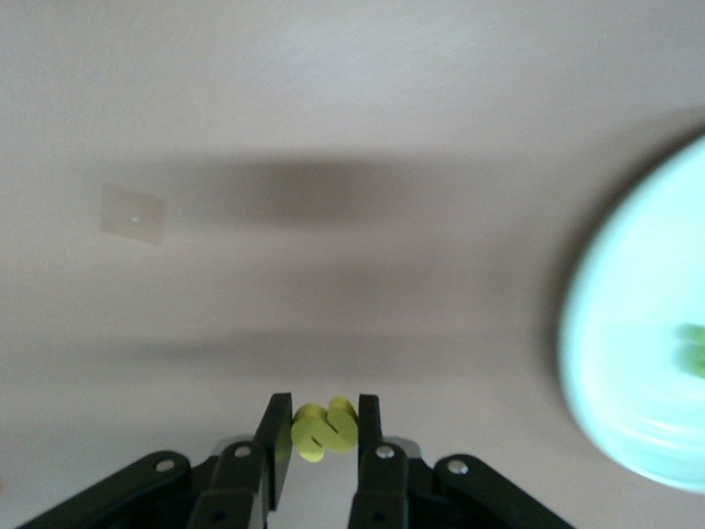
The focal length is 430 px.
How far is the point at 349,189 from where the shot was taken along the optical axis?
0.645 ft

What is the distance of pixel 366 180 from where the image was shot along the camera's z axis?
0.641 ft

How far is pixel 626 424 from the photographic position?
0.727ft

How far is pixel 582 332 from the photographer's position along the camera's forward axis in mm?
194

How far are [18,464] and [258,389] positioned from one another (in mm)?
154

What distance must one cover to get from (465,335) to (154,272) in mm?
160

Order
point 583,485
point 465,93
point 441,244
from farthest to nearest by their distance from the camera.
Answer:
point 583,485
point 441,244
point 465,93

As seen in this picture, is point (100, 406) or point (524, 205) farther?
point (100, 406)

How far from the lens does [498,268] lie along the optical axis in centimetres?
20.9

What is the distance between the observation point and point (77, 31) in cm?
17.5

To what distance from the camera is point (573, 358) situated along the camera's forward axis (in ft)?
0.65

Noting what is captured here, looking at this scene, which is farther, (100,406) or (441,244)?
(100,406)

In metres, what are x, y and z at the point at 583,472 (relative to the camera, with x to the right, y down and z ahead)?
(0.134, 0.122, 0.249)

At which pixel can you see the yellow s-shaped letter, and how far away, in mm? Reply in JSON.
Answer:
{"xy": [322, 429], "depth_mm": 154}

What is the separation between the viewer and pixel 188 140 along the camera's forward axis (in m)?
0.19

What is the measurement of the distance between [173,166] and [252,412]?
13.6 cm

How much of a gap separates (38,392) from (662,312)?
33.2 centimetres

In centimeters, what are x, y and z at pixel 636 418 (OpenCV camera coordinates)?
(14.9, 8.1, 22.4)
